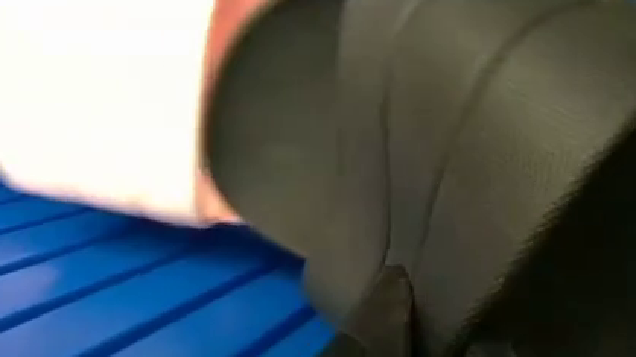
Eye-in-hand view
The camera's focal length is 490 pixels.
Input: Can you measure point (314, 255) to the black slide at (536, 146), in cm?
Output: Somewhere around 8.2 centimetres.
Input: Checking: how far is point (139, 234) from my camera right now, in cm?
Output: Roughly 19.5 centimetres from the viewpoint.
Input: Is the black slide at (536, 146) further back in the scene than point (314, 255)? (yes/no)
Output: No
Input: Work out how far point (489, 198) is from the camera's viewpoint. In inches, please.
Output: I'd say 3.2 inches.
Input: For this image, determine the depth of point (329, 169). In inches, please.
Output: It's roughly 5.5 inches from the lens.
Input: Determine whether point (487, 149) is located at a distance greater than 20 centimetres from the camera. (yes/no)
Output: No
